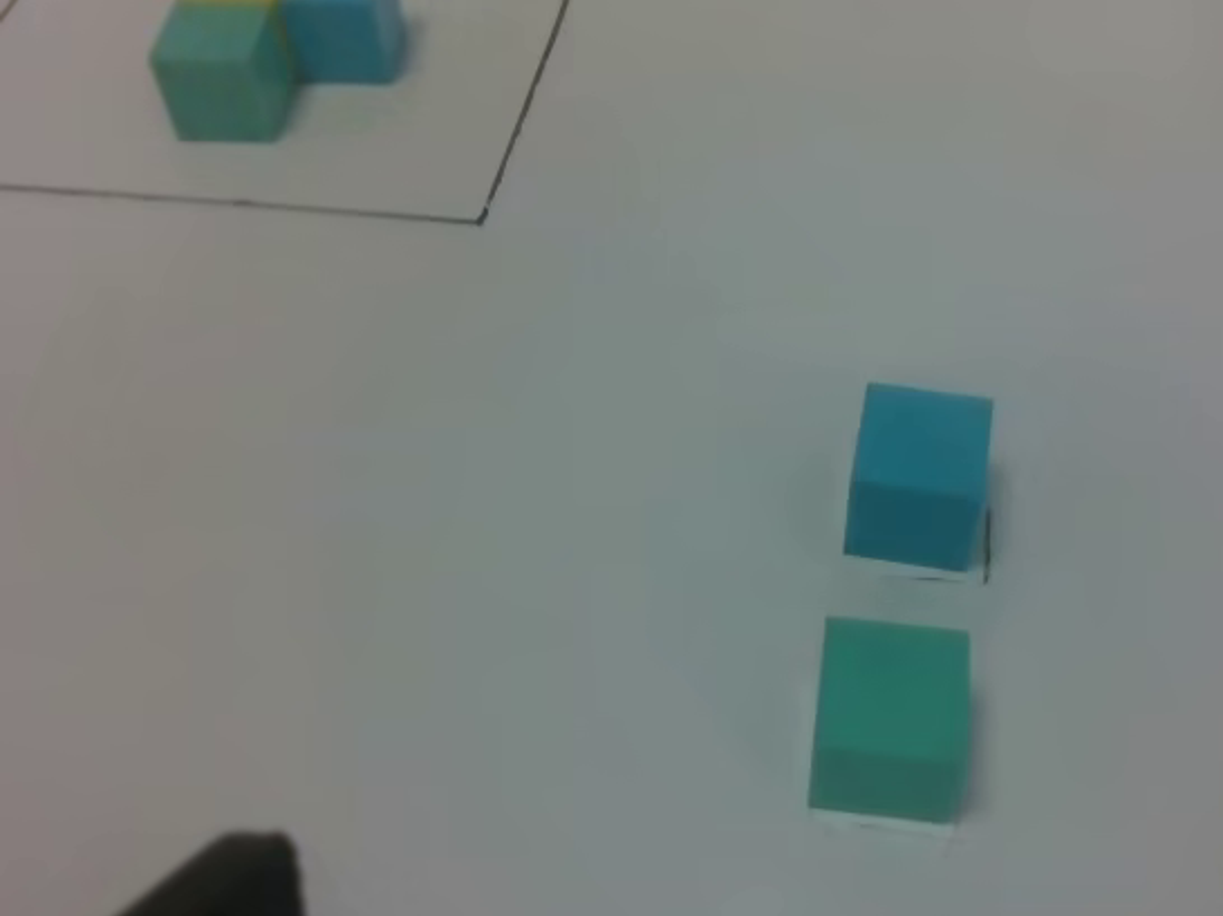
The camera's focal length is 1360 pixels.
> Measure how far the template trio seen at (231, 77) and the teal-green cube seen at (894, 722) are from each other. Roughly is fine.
38 cm
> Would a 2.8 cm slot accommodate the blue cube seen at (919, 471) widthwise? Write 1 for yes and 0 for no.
0
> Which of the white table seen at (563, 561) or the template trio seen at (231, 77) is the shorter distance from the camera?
the white table
